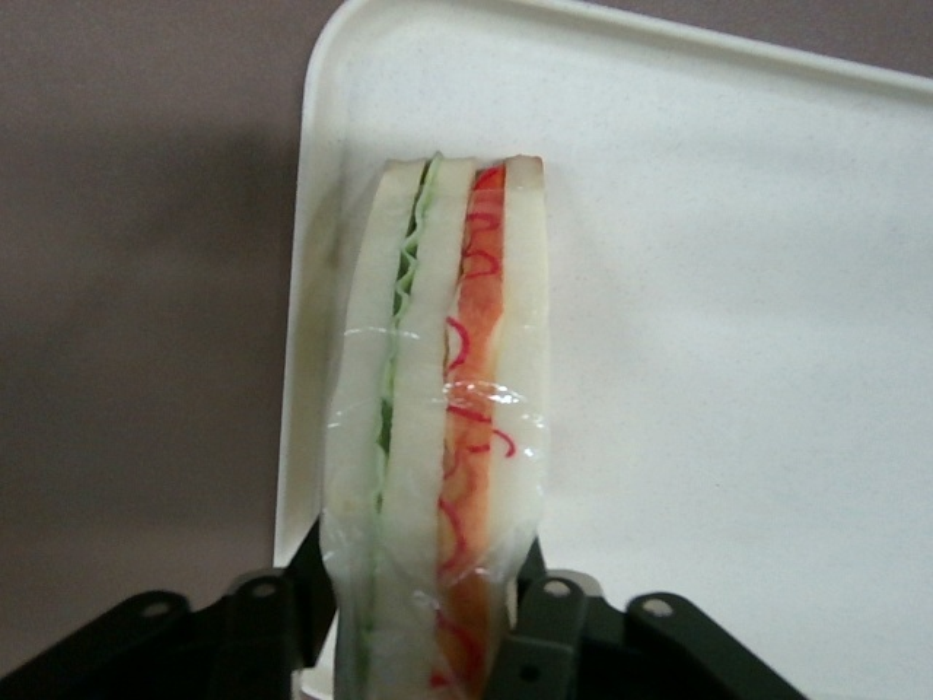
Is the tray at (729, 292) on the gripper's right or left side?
right
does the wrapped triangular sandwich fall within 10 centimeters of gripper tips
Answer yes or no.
yes
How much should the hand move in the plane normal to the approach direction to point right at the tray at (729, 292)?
9.9 centimeters right, 6.9 centimeters up
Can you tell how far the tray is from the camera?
18.9 centimeters
